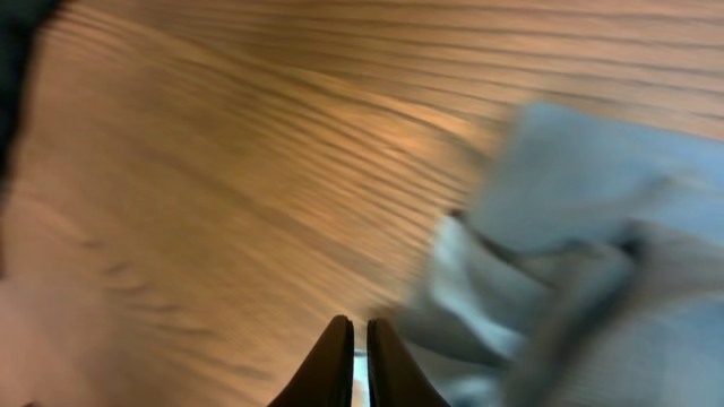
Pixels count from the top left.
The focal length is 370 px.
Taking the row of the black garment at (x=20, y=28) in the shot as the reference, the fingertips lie below it.
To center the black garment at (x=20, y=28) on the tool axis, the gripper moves 259 mm to the left and 76 mm up.
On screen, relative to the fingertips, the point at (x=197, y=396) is lower.
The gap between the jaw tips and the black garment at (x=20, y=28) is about 357 mm.
